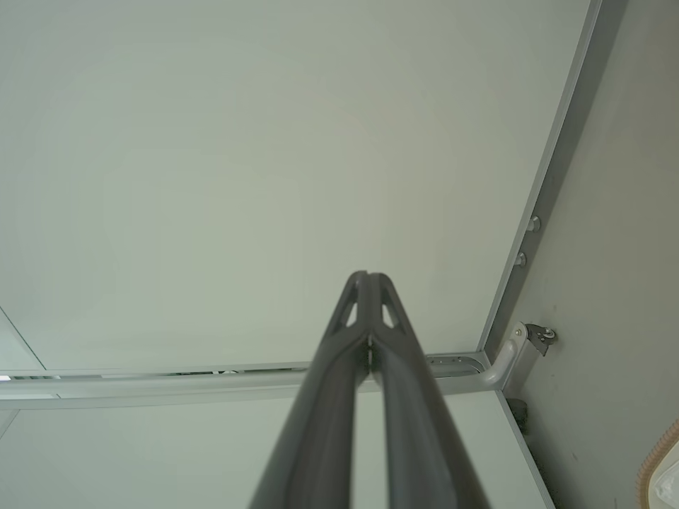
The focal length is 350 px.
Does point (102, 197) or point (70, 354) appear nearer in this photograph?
point (102, 197)

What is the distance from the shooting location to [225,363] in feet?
2.976

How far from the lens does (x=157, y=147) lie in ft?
1.964

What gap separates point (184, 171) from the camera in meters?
0.625

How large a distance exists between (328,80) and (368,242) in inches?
12.68

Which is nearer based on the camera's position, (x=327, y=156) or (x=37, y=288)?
(x=327, y=156)

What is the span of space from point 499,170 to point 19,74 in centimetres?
82.2

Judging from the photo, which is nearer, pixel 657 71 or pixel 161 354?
pixel 657 71

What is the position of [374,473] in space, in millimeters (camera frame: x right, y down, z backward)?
(70, 432, -673)

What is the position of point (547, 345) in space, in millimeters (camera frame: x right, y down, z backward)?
(435, 190, -694)

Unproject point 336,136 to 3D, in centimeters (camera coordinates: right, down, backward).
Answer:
(-0.5, -21.0, -61.4)

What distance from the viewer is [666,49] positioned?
0.455 metres

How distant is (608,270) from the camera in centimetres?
58.1

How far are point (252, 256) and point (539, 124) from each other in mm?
613

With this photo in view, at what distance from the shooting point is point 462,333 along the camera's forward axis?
0.913 metres

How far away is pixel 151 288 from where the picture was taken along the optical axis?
75.7 centimetres

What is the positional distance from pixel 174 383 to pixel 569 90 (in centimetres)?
104.9

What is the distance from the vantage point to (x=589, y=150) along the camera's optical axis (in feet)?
2.035

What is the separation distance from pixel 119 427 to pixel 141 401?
2.56 inches

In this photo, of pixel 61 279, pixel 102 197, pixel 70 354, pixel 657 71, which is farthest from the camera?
pixel 70 354

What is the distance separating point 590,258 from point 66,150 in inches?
37.55

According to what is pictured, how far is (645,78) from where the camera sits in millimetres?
495

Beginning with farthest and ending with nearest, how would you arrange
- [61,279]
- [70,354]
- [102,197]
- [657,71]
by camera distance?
[70,354], [61,279], [102,197], [657,71]
